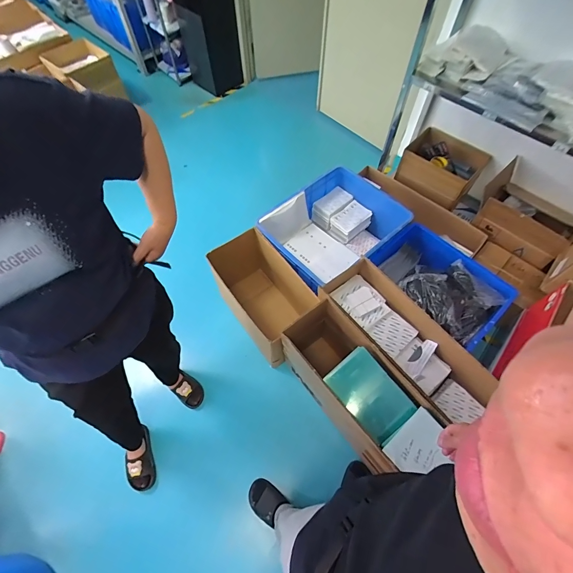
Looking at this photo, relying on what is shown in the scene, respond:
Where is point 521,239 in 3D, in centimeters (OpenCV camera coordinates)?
(113.4, -22.9, 155.2)

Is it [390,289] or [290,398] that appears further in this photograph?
[290,398]

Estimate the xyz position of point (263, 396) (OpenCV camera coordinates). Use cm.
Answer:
(-10.9, 52.3, 152.8)

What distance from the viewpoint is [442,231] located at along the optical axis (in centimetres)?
182.7

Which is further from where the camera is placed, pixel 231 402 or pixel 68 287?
pixel 231 402

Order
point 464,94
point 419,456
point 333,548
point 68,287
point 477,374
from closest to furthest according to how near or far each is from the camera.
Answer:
point 333,548 → point 68,287 → point 419,456 → point 477,374 → point 464,94

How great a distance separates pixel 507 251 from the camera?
5.348 feet

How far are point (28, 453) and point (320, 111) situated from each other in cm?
258.1

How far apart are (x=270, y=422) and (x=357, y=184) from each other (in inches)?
49.76

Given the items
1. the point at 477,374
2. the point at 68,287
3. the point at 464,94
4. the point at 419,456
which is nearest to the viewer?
the point at 68,287

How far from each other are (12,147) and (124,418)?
960mm

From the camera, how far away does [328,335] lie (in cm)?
136.7

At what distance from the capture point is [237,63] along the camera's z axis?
234.6cm

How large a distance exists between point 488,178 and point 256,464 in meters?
1.936

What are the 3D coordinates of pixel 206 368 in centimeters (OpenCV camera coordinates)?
(-37.5, 38.5, 151.0)

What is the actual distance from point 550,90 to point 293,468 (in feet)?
6.143

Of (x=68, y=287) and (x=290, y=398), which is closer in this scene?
(x=68, y=287)

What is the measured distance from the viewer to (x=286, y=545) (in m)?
0.600

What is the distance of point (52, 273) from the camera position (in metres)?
0.519

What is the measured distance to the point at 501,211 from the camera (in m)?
1.495

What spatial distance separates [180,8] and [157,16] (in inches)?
6.92

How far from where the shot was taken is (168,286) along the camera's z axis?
5.127 feet

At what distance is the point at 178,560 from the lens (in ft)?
4.236
